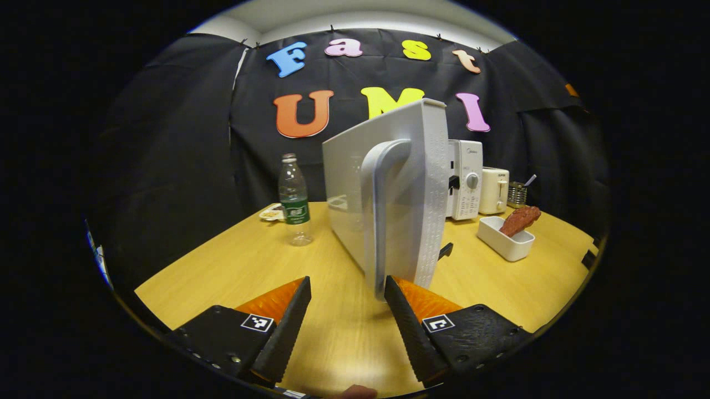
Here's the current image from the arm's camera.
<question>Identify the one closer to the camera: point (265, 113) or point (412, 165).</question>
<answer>point (412, 165)</answer>
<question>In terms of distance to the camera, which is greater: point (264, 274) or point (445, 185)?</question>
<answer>point (264, 274)</answer>
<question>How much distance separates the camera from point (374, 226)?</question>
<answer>roughly 0.121 m</answer>
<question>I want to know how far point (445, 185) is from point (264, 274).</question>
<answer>roughly 0.305 m</answer>
